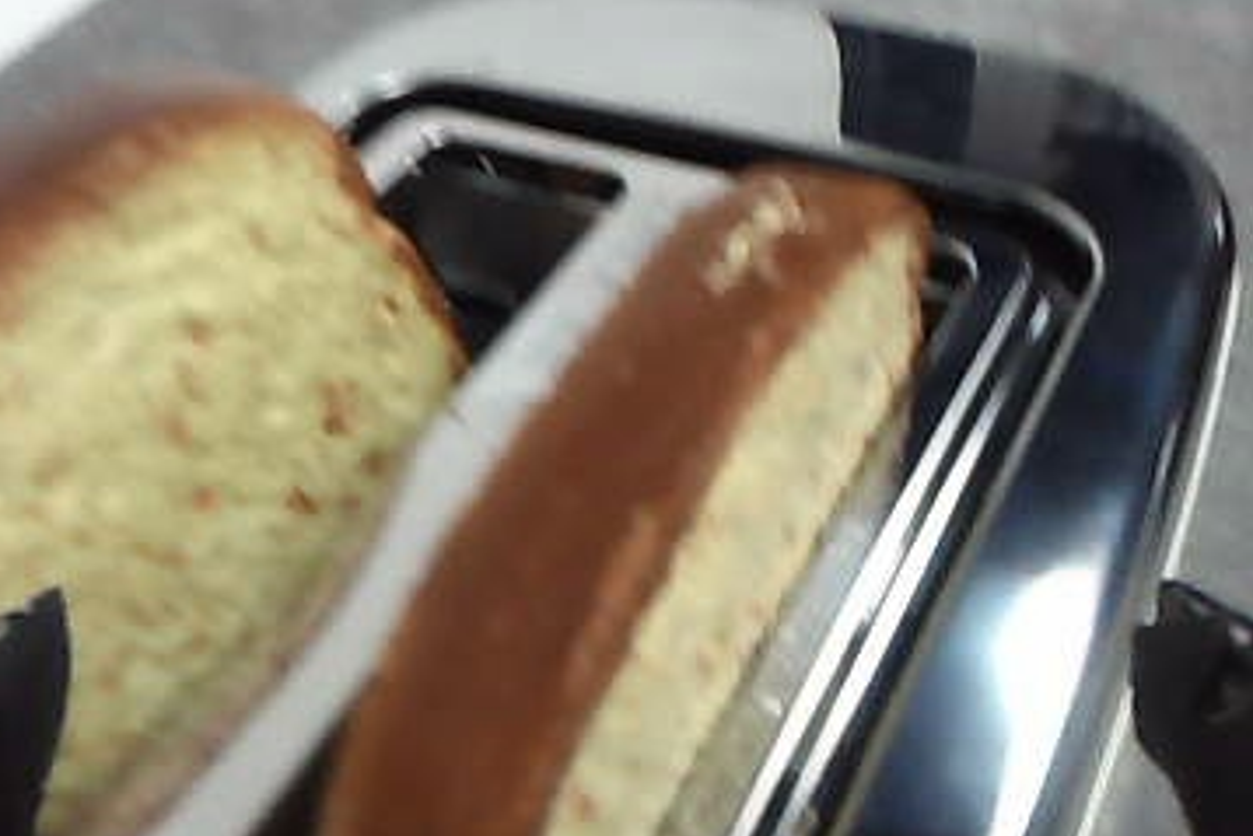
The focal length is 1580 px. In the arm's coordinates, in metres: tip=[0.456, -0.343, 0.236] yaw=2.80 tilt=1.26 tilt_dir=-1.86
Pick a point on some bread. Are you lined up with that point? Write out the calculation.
Bread: at (621, 599)
Going straight down, the gripper lands at: (610, 648)
Error right in the picture ≈ 0.002 m
Error up in the picture ≈ 0.004 m
Picture right, in the arm's axes = (cos(yaw), sin(yaw)) = (cos(2.80), sin(2.80)) = (-0.942, 0.335)
Picture up, in the arm's axes = (-sin(yaw), cos(yaw)) = (-0.335, -0.942)
Move = error right × picture right + error up × picture up = 0.002 × (-0.942, 0.335) + 0.004 × (-0.335, -0.942) = (-0.003, -0.003) m
Target = tip + move = (0.456, -0.343) + (-0.003, -0.003) = (0.453, -0.346) m
Length of the move = √((-0.003)² + (-0.003)²) = 0.004 m
Lined up (within 0.02 m)? 0.004 < 0.02, so yes
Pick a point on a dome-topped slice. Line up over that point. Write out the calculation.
Dome-topped slice: at (64, 442)
Going straight down, the gripper lands at: (610, 648)
Error right in the picture ≈ -0.065 m
Error up in the picture ≈ 0.047 m
Picture right, in the arm's axes = (cos(yaw), sin(yaw)) = (cos(2.80), sin(2.80)) = (-0.942, 0.335)
Picture up, in the arm's axes = (-sin(yaw), cos(yaw)) = (-0.335, -0.942)
Move = error right × picture right + error up × picture up = -0.065 × (-0.942, 0.335) + 0.047 × (-0.335, -0.942) = (0.045, -0.066) m
Target = tip + move = (0.456, -0.343) + (0.045, -0.066) = (0.501, -0.409) m
Length of the move = √(0.045² + (-0.066)²) = 0.080 m
Lined up to begin with (within 0.02 m)? 0.080 ≥ 0.02, so no
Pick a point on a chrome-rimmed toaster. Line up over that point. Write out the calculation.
Chrome-rimmed toaster: at (1023, 599)
Going straight down, the gripper lands at: (610, 648)
Error right in the picture ≈ 0.040 m
Error up in the picture ≈ 0.032 m
Picture right, in the arm's axes = (cos(yaw), sin(yaw)) = (cos(2.80), sin(2.80)) = (-0.942, 0.335)
Picture up, in the arm's axes = (-sin(yaw), cos(yaw)) = (-0.335, -0.942)
Move = error right × picture right + error up × picture up = 0.040 × (-0.942, 0.335) + 0.032 × (-0.335, -0.942) = (-0.048, -0.017) m
Target = tip + move = (0.456, -0.343) + (-0.048, -0.017) = (0.408, -0.360) m
Length of the move = √((-0.048)² + (-0.017)²) = 0.051 m
Lined up to begin with (within 0.02 m)? 0.051 ≥ 0.02, so no
